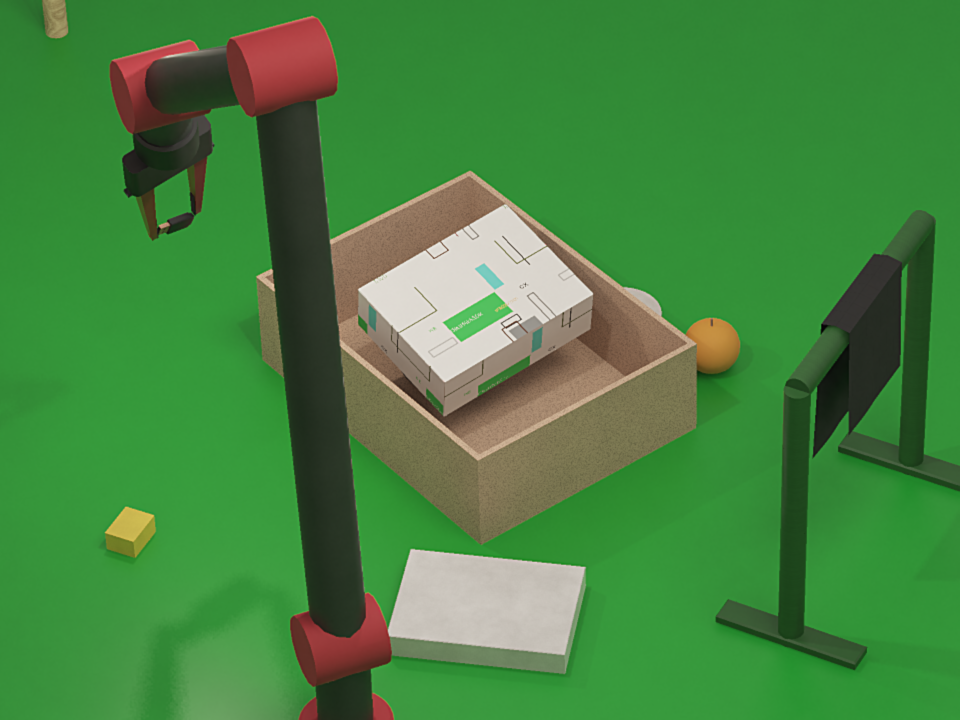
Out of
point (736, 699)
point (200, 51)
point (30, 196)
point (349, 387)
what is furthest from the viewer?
point (30, 196)

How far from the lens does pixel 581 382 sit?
486.4cm

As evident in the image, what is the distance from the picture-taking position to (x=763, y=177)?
16.882 ft

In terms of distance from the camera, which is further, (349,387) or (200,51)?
(349,387)

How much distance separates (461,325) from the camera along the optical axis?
474.1 centimetres

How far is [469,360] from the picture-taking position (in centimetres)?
471.2

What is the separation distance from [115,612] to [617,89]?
106.0cm

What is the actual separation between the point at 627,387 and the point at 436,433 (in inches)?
8.48

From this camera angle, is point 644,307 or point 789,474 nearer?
point 789,474

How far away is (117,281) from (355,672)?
849 millimetres

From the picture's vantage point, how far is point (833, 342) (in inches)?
171.73

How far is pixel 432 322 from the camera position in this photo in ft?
15.557

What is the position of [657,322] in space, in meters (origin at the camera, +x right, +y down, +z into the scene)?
(0.193, -0.041, 4.762)

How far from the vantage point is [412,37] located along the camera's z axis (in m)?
5.380

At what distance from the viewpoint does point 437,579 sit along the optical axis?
15.044 ft

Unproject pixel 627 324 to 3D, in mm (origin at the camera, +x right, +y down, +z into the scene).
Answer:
(163, -39, 4817)

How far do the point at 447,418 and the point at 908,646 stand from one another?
608mm
